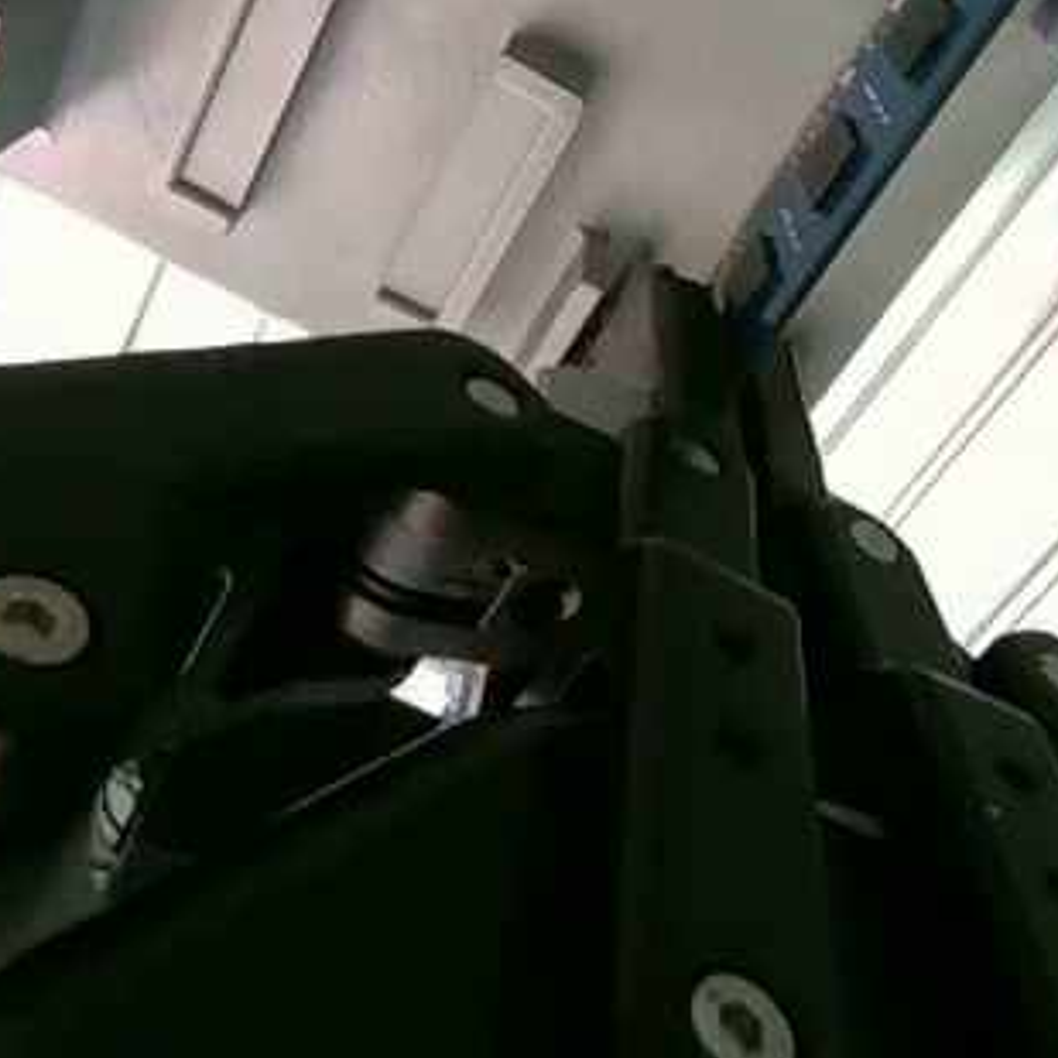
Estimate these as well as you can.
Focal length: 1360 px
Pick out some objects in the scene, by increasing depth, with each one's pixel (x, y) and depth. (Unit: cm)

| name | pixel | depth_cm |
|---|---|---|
| gray rectangular block | [518, 128] | 24.5 |
| gray rectangular block | [590, 265] | 25.2 |

